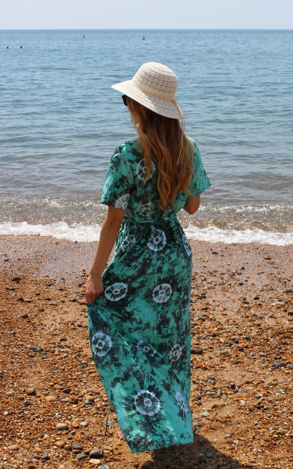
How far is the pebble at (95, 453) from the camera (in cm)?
260.5
